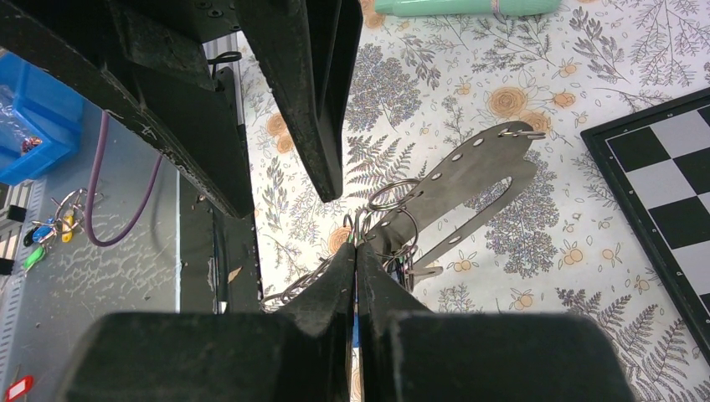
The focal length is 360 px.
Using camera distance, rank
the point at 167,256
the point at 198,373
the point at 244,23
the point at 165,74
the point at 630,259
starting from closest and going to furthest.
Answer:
the point at 198,373, the point at 244,23, the point at 165,74, the point at 630,259, the point at 167,256

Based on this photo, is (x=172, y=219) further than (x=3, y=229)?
No

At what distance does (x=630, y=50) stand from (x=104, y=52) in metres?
0.45

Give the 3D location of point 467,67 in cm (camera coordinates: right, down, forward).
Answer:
(13.1, -16.5, 43.3)

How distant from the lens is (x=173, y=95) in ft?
0.43

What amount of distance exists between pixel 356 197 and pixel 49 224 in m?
0.59

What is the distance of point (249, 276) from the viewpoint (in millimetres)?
443

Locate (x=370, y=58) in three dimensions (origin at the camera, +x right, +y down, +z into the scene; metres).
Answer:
(0.017, -0.202, 0.496)

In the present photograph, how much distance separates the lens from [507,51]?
419 millimetres

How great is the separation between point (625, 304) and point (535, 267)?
72mm

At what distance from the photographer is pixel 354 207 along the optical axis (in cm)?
42.3

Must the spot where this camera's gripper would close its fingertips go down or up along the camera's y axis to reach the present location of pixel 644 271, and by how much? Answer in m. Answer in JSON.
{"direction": "down", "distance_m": 0.037}

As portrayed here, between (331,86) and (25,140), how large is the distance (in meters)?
0.84

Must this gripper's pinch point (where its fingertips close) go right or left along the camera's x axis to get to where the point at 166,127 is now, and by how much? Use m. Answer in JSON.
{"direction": "left", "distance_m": 0.066}

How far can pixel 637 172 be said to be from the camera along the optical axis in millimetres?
307

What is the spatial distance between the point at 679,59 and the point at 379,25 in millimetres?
344

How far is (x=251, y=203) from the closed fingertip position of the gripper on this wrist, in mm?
52

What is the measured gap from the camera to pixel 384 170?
42.5cm

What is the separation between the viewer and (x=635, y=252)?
0.30 meters

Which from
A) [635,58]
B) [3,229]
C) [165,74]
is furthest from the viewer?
[3,229]

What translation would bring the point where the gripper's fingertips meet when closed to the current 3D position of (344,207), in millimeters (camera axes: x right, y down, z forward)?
(-16, -16, 279)

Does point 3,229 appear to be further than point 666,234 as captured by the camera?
Yes

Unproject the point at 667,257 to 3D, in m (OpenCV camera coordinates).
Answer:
(0.241, 0.041, 0.279)

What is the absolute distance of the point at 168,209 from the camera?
21.22 inches

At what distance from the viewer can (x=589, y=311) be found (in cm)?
30.2

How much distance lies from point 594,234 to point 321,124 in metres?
0.30
